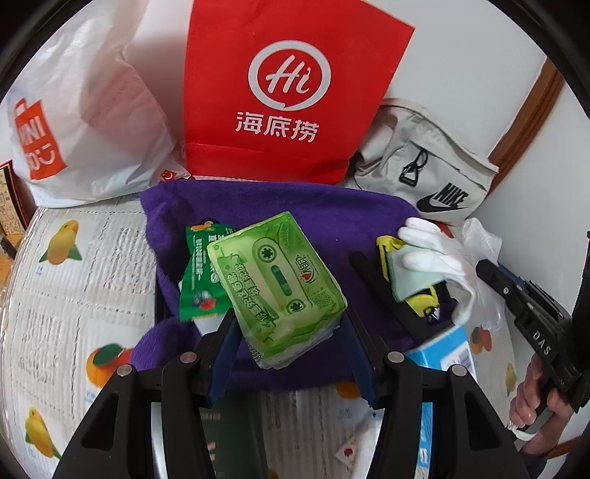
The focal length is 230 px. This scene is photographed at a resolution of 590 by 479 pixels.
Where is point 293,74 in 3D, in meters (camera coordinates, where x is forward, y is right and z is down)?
(0.178, 0.002, -0.187)

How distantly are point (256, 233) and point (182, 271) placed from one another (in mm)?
100

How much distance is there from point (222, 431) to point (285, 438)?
8.6 centimetres

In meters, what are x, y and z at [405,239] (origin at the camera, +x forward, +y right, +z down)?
(0.213, 0.117, -0.017)

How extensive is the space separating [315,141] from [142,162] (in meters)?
0.213

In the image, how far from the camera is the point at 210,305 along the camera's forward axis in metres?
0.149

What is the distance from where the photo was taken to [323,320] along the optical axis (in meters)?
0.111

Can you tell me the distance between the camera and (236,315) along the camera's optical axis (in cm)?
10.6

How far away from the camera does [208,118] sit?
214 millimetres

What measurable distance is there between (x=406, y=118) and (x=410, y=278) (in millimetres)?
223

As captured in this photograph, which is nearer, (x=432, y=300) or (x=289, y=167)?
(x=432, y=300)

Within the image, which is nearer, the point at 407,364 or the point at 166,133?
the point at 407,364

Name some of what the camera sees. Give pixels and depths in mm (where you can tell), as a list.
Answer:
- red paper bag (288, 92): 196 mm
- fuzzy purple cloth (332, 217): 298 mm
- small green packet (201, 280): 164 mm
- white glove (431, 251): 204 mm
- bench (74, 295)

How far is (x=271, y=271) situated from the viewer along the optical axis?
115mm

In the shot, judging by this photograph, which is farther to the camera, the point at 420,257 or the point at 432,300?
the point at 432,300

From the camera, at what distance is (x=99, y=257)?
184 mm

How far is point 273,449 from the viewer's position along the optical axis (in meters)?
0.144

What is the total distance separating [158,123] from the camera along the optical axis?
203mm
